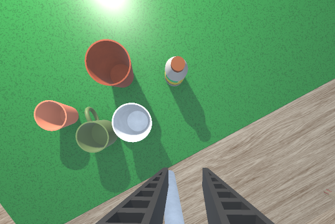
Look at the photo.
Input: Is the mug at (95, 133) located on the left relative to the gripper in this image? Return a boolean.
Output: True
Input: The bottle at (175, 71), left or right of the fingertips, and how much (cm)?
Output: 2.2 centimetres to the left, roughly.
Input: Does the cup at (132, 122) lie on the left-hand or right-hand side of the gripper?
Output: Left for the cup at (132, 122).
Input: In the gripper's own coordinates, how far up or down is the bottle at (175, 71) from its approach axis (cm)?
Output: 12.8 centimetres up relative to the gripper axis.
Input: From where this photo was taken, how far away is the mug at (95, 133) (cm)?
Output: Looks like 45.3 centimetres.
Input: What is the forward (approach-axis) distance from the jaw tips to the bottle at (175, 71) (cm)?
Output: That'd be 23.1 centimetres.
